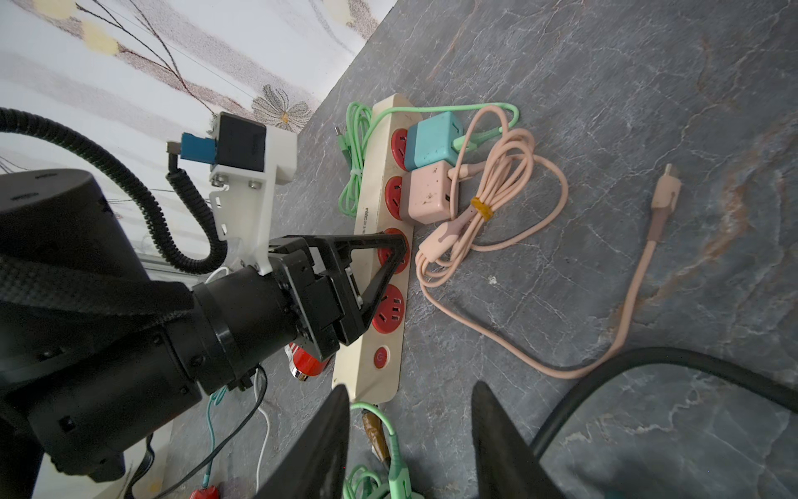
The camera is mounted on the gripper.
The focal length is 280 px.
Forward distance along the gripper's pointing direction, fingertips to the teal charger near (x=433, y=134)? Use mm. Digits only.
164
How far does the teal charger near (x=433, y=134) sit to either side of the jaws? Use mm.
right 20
Along the line the hand is pointing, how far ahead of the fingertips does the beige power strip near (x=372, y=381) lie? Use mm. Digits only.
81
Does the beige power strip near (x=372, y=381) sit on the left-hand side of the gripper in this picture?
yes
What up/down adjustment of the end effector, in its own frame, centers it on the teal charger near (x=433, y=134)? Use mm.
up 61
